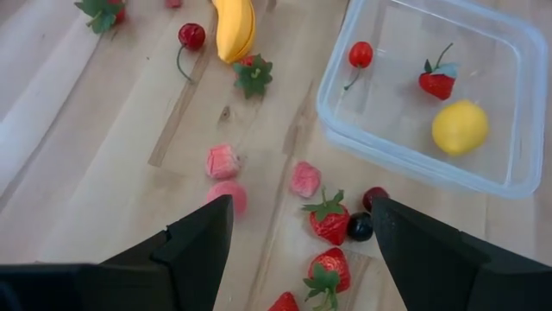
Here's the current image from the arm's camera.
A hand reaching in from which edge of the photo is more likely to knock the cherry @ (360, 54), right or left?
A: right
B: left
A
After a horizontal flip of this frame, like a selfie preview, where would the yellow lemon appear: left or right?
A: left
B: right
A
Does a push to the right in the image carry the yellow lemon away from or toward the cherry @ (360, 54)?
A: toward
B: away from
B
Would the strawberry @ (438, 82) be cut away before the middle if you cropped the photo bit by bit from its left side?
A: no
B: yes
A
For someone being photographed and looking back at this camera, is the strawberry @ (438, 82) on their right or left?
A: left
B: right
A
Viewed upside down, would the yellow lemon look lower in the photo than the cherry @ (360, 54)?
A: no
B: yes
A
